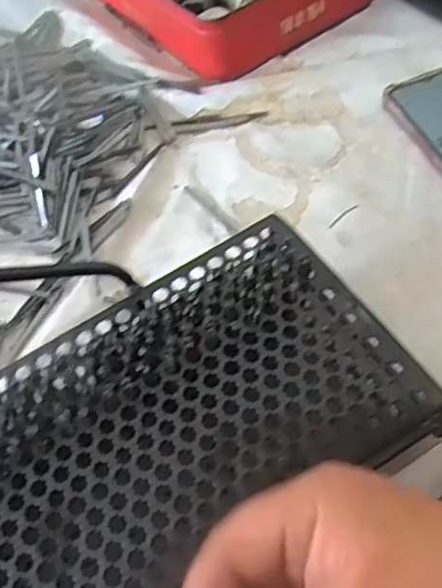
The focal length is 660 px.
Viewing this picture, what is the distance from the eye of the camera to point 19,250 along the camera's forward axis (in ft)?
1.581

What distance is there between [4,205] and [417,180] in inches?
12.27

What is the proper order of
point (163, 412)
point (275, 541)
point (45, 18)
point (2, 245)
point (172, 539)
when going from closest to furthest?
point (275, 541) → point (172, 539) → point (163, 412) → point (2, 245) → point (45, 18)

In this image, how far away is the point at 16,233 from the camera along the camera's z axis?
0.492 m

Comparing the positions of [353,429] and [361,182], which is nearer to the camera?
[353,429]

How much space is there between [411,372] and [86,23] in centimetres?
46.9

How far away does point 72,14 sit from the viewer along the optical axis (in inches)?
24.83

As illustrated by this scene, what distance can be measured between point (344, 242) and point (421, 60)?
8.10 inches

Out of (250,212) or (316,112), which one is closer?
(250,212)

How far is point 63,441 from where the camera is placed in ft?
1.035

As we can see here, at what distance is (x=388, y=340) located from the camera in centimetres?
33.7

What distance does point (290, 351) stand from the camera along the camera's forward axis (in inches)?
13.04

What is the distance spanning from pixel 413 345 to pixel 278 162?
0.184 metres

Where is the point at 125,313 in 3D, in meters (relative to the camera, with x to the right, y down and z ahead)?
(-0.052, 0.011, 0.355)

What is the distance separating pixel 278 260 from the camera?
35.7cm

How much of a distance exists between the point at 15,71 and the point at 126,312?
1.020 ft

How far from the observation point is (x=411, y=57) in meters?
0.566

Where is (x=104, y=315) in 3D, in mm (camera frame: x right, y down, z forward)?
(-63, 12, 357)

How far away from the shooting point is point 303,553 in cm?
21.7

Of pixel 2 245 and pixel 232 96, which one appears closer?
pixel 2 245

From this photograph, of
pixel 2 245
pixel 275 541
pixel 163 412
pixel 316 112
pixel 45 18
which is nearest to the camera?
pixel 275 541

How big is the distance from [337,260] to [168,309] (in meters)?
0.149

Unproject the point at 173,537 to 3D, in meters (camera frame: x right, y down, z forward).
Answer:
(-0.021, 0.106, 0.287)
